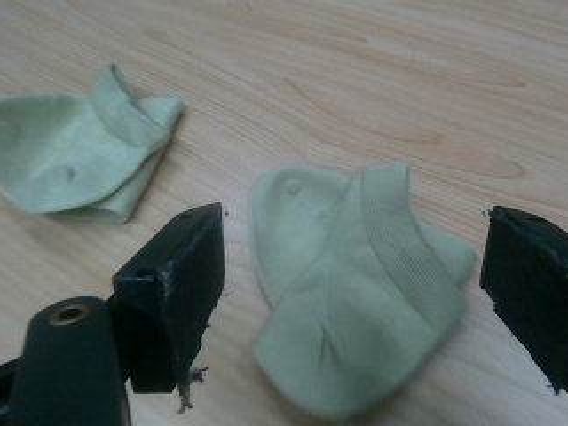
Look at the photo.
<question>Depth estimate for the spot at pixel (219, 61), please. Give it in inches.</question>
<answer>10 inches.</answer>
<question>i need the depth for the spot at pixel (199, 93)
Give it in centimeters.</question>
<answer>23 centimeters.</answer>
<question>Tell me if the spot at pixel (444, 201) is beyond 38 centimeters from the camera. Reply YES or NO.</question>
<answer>NO.</answer>
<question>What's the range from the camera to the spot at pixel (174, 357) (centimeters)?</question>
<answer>7 centimeters.</answer>
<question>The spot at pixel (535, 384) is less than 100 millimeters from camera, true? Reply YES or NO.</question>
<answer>NO.</answer>
